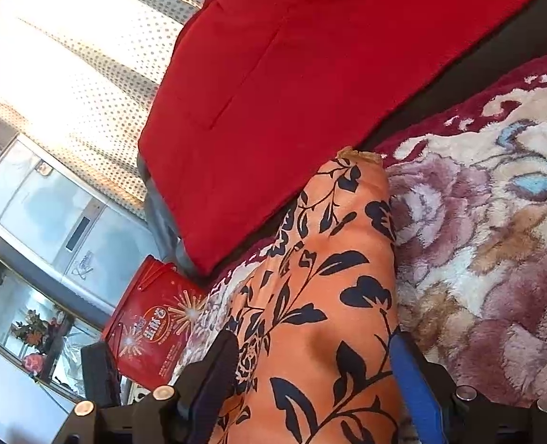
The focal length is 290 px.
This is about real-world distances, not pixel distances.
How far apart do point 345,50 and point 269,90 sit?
15.2cm

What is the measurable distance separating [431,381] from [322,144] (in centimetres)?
38.3

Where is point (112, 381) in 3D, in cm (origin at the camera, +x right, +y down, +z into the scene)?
(-15.4, 13.9, 21.0)

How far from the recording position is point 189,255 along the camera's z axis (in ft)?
2.718

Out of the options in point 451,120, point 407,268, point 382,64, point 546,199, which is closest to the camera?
point 546,199

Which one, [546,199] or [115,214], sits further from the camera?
[115,214]

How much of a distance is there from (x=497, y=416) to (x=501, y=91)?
11.09 inches

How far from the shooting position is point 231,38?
1.536 feet

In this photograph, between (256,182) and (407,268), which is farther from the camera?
(256,182)

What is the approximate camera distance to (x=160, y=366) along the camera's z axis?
58.4 cm

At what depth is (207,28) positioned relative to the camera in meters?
0.500

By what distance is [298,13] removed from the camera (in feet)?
1.181

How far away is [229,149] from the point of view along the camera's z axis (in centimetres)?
56.9

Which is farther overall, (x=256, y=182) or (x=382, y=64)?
(x=256, y=182)

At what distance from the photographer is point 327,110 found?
0.391 metres

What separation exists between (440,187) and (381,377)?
0.161 metres

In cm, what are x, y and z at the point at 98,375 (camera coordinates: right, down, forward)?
(-16.2, 12.9, 20.1)

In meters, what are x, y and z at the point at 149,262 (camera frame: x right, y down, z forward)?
(-0.312, 0.093, 0.684)

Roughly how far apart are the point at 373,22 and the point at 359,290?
1.104ft

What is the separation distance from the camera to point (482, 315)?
0.117m

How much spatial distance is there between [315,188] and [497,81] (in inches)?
9.12

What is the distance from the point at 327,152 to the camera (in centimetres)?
41.5

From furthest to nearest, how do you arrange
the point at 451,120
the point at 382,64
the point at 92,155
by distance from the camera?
the point at 92,155 → the point at 382,64 → the point at 451,120
